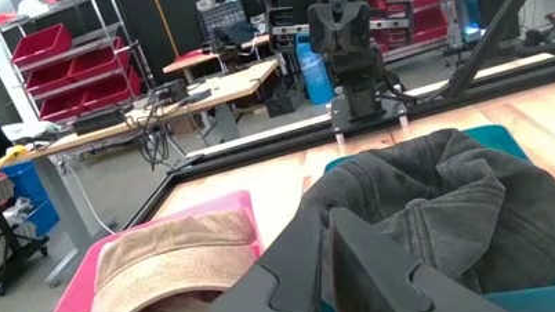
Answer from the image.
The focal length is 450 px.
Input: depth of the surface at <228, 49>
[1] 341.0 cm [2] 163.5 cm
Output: [1]
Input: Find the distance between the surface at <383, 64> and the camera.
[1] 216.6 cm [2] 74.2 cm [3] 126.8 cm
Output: [2]
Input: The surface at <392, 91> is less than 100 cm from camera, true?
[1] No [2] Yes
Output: [2]
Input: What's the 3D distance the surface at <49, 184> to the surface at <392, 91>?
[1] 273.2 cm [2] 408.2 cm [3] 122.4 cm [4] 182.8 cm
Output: [1]
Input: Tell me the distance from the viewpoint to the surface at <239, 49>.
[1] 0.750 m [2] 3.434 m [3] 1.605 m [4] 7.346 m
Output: [2]
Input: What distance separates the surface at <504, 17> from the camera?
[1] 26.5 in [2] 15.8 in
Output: [1]
